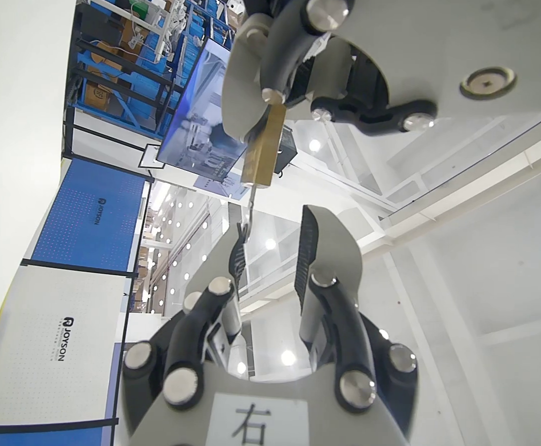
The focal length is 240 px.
**Question:** Which is nearest the camera out of the spot at [207, 125] and the spot at [16, 252]?
**Answer:** The spot at [16, 252].

**Question:** What is the distance between the camera and the spot at [221, 158]?
**Answer:** 2.44 m.

**Question:** Give the depth of the spot at [25, 226] relative to the camera.
**Answer:** 0.33 m.

**Question:** distance camera the spot at [50, 38]
**Answer:** 0.22 m.

**Question:** Tell me the distance from the viewpoint to the spot at [436, 214].
**Answer:** 3.67 m.

